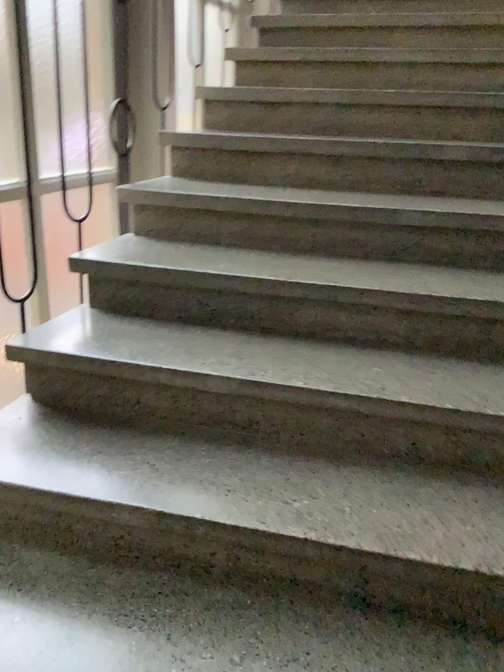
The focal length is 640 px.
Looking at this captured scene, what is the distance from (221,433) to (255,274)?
0.45 meters

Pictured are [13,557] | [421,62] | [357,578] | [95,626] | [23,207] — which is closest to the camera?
[95,626]

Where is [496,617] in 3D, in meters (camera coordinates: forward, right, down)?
(1.16, 0.44, 0.51)

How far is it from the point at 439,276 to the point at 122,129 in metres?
1.14

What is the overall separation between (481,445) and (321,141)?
1333mm

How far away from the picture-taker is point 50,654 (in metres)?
1.08

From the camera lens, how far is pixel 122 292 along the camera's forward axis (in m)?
1.80

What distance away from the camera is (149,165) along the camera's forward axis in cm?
218

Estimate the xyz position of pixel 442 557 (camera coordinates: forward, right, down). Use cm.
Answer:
(112, 33, 39)

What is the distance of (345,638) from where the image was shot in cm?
113

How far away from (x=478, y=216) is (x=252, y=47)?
161 centimetres

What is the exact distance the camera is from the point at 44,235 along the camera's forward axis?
219 centimetres

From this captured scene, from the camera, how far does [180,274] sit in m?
1.73

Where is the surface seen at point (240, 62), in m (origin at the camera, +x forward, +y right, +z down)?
(2.82, -0.05, -1.21)

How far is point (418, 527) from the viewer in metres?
1.19

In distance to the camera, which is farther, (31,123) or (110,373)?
(31,123)

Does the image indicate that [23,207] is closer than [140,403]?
No

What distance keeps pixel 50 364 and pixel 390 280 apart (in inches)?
35.5

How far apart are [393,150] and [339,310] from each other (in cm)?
80

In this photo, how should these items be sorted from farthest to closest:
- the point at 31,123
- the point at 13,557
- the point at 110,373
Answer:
the point at 31,123 → the point at 110,373 → the point at 13,557

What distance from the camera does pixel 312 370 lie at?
1.49 m

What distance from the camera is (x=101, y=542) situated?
1332 mm

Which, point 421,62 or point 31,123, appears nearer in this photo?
point 31,123
